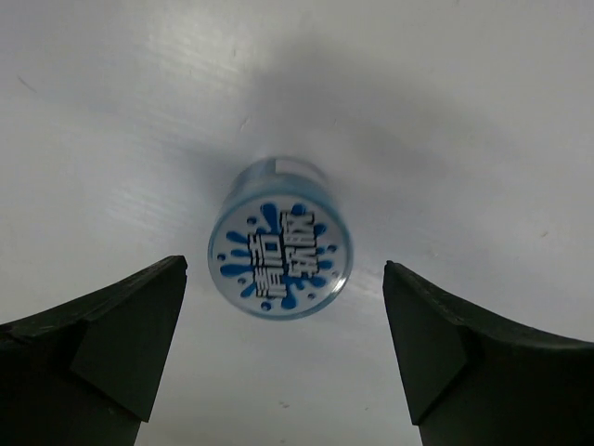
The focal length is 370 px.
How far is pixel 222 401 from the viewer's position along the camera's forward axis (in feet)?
0.906

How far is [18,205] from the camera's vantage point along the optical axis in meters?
0.215

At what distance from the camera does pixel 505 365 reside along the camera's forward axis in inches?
2.41

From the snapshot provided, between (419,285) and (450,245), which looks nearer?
(419,285)

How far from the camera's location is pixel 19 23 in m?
0.182

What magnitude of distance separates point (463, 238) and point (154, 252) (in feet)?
0.654

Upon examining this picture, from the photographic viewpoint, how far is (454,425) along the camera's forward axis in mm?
82

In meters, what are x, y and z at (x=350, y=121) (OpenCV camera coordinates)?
(0.030, -0.060, 0.207)

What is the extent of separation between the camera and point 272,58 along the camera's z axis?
0.635ft

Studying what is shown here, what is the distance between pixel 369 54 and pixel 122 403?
0.629ft

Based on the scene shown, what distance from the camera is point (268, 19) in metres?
0.187

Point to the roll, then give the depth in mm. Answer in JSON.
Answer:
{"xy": [280, 240], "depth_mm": 156}

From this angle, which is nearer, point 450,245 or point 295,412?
point 450,245

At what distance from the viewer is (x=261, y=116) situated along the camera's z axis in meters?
0.204

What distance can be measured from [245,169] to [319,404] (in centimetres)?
19.1

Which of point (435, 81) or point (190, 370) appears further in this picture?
point (190, 370)

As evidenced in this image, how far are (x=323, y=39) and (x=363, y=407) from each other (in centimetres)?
26.1

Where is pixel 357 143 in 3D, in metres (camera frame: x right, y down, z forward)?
(0.035, -0.048, 0.212)
